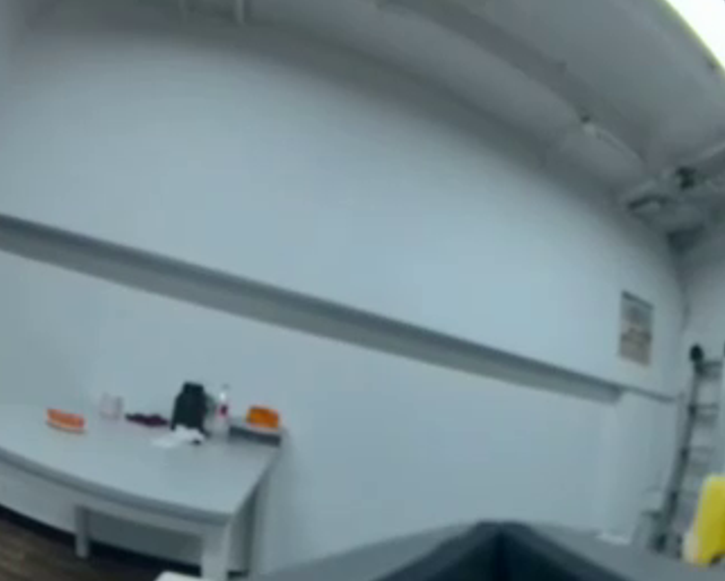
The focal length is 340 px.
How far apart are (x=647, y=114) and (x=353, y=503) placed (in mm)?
3178

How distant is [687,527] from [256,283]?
11.071ft

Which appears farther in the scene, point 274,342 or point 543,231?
point 543,231

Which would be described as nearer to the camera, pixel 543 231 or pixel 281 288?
pixel 281 288

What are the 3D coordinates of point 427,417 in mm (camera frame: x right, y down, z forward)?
(329, 689, 1767)

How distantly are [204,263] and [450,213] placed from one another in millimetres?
1316

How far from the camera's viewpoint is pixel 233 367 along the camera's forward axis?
1.723 m

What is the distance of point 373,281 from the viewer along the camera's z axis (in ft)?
5.928

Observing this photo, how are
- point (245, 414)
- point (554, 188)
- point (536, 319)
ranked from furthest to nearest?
point (554, 188)
point (536, 319)
point (245, 414)

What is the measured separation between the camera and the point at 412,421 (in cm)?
175.2

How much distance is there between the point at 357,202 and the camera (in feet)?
6.261

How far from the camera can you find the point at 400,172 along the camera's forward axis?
1995 millimetres

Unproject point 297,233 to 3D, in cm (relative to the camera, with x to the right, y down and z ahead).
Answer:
(-32.9, -28.1, 181.6)

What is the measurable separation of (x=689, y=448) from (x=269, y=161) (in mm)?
3513

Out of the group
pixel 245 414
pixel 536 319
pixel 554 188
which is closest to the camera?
pixel 245 414

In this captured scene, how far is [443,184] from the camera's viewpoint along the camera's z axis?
2028mm

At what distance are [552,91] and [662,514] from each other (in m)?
3.251

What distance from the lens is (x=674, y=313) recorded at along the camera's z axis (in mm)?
2159

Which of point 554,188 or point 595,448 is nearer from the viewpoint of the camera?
point 595,448

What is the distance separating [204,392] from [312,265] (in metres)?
0.758

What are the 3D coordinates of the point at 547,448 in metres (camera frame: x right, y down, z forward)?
(1.138, 1.019, 1.797)

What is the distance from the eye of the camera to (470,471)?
1708 millimetres

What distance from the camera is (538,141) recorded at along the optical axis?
2279 millimetres
